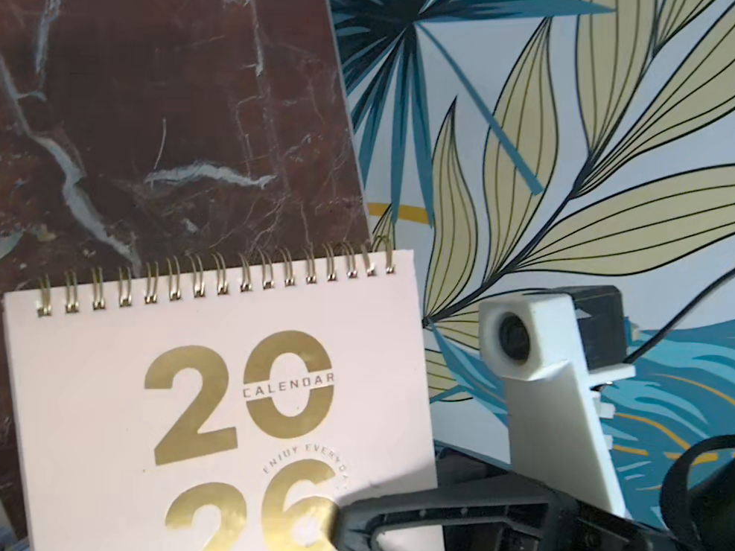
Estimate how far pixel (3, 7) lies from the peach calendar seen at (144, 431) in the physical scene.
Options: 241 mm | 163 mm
241 mm
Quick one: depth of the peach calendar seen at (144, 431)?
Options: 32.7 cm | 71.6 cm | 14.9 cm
14.9 cm
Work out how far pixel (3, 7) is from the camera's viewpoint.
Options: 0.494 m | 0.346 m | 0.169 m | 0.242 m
0.242 m
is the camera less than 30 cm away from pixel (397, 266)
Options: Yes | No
Yes
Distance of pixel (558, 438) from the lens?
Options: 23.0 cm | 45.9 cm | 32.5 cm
23.0 cm
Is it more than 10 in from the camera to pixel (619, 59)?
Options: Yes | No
Yes
